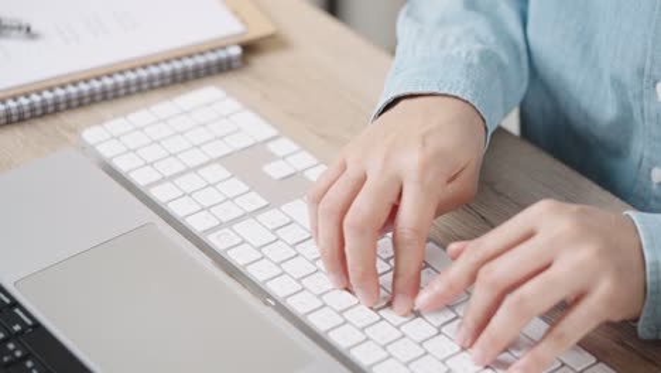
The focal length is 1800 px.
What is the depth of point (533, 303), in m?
0.96
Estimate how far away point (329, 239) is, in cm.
102.9
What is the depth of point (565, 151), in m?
1.27
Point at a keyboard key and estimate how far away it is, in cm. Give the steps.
Location: (253, 126)
Edge pixels: (232, 115), (273, 136)
Apparent span = √((273 − 232)² + (136 − 115)²) = 46 px
True span ≈ 3.0 cm
Distance = focal length × true span / apparent span = 1800 × 3.0 / 46 = 117.4 cm
